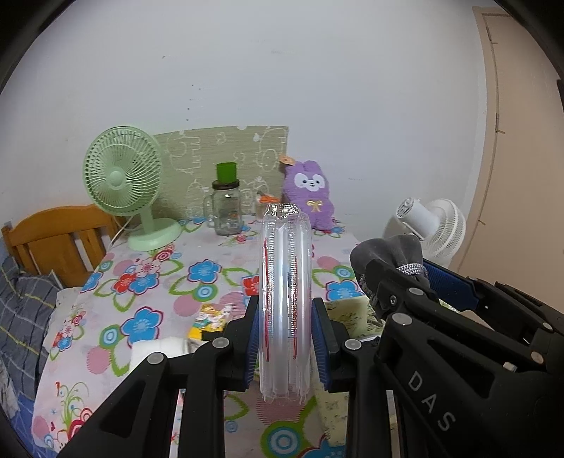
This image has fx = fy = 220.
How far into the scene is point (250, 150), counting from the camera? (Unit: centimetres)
59.9 cm
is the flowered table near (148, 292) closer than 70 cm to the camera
yes
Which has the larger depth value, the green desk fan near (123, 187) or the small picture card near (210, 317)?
the green desk fan
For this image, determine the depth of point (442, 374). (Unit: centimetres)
3.4 cm
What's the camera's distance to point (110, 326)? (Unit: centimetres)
27.5 cm
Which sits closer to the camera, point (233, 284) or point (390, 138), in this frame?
point (233, 284)
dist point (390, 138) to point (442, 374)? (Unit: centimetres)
82.5 cm
